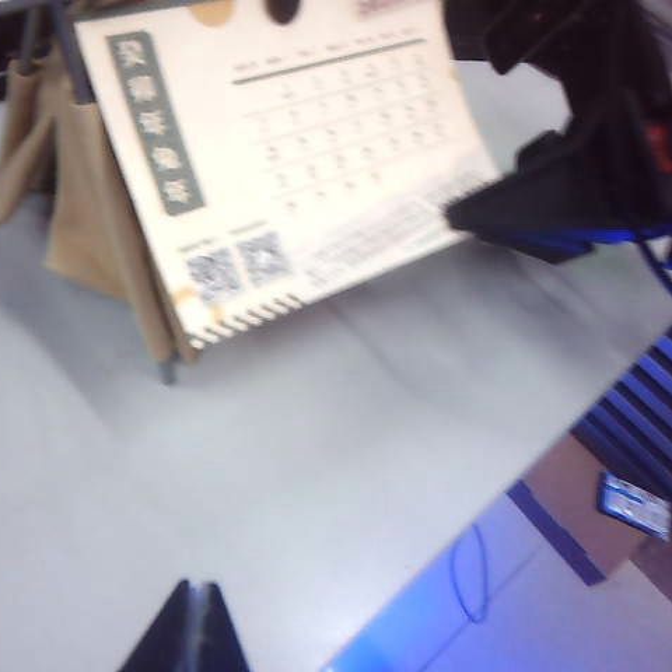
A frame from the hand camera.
Q1. How far back from the lens is the calendar? Report lengths in mm. Reply in plain English.
A1. The range from the camera to the calendar is 259 millimetres.

Q2. In the left-right direction, how far is the calendar from the fingers? Report lengths in mm. Reply in plain English.
A2. The arm's lateral step to align the jaws with the calendar is 22 millimetres to the right.

Q3. In the camera's picture, would you move the gripper up or down to point at the calendar? Reply in plain English.
A3. For the fingers to point right at the calendar, the wrist-cam view says move up.

